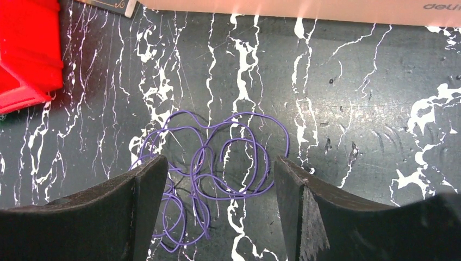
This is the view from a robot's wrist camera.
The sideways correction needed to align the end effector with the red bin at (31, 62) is 24.9 cm to the left.
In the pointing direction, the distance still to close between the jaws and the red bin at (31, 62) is 18.5 cm.
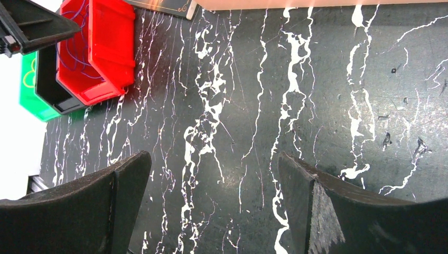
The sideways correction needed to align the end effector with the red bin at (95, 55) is 17.8 cm to the left.
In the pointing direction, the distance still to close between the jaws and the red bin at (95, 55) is 21.7 cm.
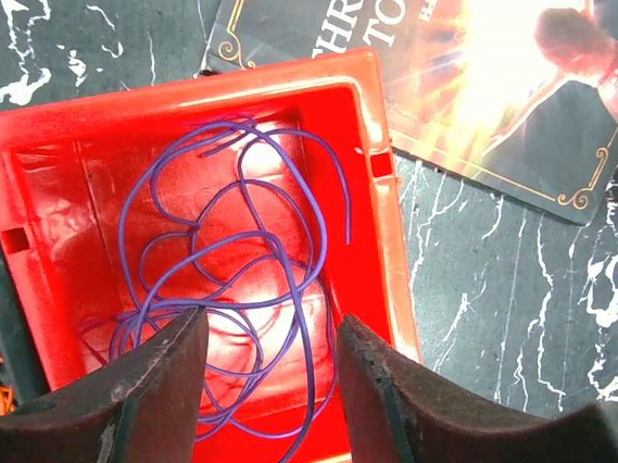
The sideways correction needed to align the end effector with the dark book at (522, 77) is 11.9 cm to the right.
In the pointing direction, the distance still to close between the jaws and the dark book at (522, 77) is 12.6 cm.
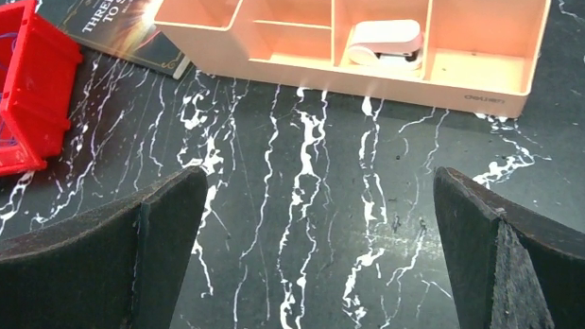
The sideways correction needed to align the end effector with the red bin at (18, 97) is 29.9 cm to the left.
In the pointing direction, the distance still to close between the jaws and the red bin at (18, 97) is 19.6 cm.
